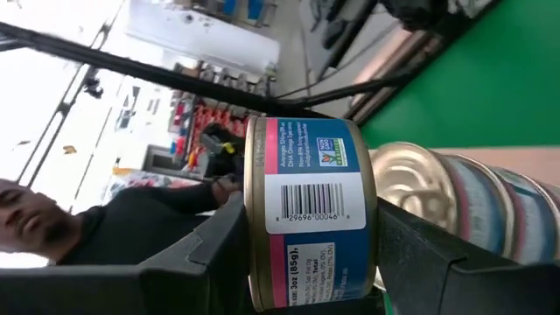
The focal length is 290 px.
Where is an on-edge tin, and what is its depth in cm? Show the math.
Pixel: (310, 184)
Edge pixels: (247, 214), (376, 207)
Span in the image = sqrt((376 - 247)**2 + (214 - 207)**2) = 129 px
Actual span ~ 4.3 cm
Distance = focal length * actual span / span in the image = 290 * 4.3 / 129 = 9.7 cm
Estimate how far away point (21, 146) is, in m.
2.317
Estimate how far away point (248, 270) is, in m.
0.098
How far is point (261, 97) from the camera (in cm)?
75.0
